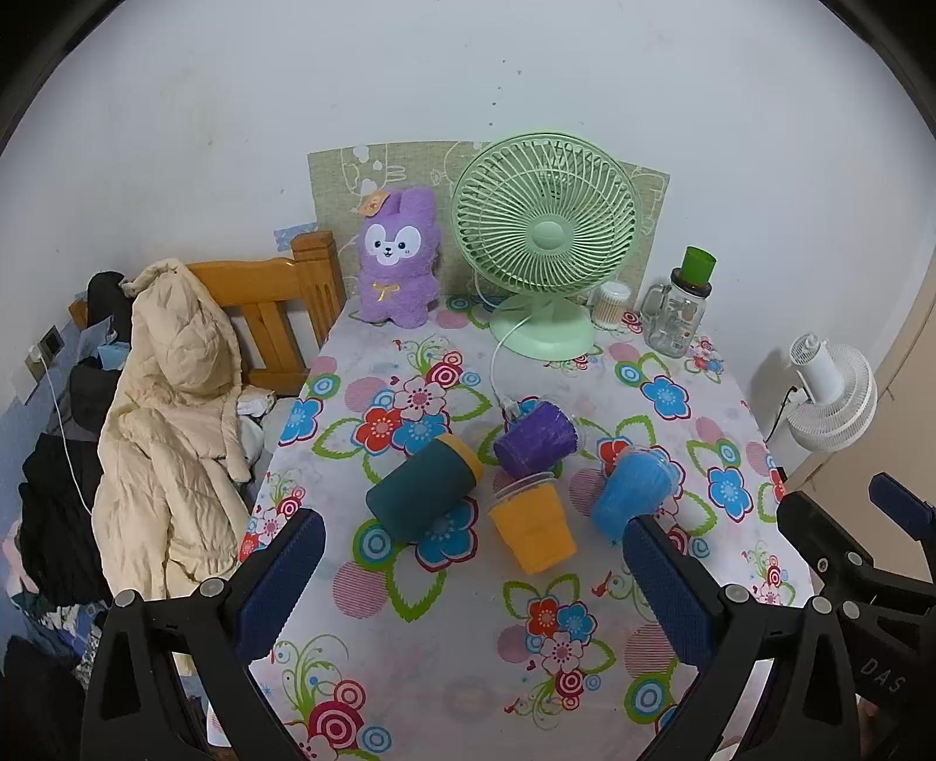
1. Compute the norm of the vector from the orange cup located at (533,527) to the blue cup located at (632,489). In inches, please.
4.3 inches.
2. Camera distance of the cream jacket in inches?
18.7 inches.
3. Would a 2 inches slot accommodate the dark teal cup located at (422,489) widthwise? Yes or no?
No.
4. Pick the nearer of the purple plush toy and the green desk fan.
The green desk fan.
